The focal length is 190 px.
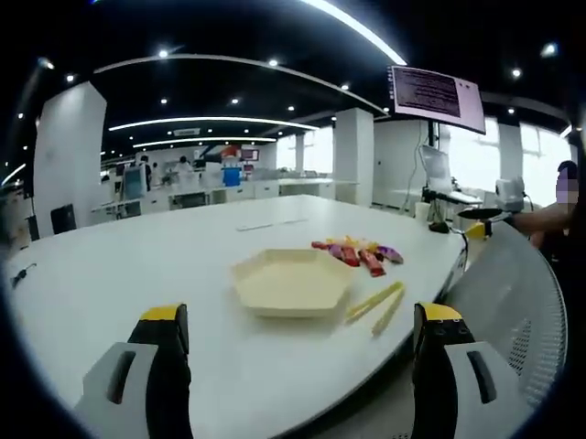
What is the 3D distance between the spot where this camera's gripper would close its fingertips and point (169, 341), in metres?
0.09

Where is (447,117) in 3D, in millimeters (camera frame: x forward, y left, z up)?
(673, -769, 551)

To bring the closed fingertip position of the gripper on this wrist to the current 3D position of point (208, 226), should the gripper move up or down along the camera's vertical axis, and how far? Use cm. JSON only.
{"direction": "up", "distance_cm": 3.8}

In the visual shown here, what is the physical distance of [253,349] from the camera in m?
0.19

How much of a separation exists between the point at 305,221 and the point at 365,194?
161.48 inches

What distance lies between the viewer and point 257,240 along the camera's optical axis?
21.75 inches

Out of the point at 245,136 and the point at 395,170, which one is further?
the point at 245,136

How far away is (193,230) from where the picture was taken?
24.91 inches

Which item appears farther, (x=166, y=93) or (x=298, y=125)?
(x=298, y=125)

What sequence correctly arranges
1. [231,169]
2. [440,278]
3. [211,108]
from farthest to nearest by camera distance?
[211,108]
[231,169]
[440,278]

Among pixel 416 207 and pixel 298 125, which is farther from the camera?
pixel 298 125

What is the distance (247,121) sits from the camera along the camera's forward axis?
4952mm

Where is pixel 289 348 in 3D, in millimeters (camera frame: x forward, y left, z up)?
(195, 12, -150)

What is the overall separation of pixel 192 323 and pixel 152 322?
0.19 metres

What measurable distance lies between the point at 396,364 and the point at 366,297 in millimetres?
129

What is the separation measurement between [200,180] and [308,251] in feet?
7.74

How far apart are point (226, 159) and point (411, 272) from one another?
5955 mm

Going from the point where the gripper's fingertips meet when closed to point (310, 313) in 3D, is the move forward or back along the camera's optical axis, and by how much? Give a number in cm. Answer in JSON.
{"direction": "forward", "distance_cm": 11.1}

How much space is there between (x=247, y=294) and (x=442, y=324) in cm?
28.1

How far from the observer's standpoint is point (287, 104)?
4134mm

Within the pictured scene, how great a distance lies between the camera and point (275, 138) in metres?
5.61

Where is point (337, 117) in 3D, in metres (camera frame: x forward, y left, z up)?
(4.334, -0.951, 2.682)

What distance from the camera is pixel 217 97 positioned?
3328 mm

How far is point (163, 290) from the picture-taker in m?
0.28

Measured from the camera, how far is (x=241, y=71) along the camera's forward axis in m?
2.51

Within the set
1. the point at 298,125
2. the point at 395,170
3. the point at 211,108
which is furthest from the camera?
the point at 298,125

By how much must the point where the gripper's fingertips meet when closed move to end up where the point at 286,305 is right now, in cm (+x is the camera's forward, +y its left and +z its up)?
(14.8, 1.8, -7.3)
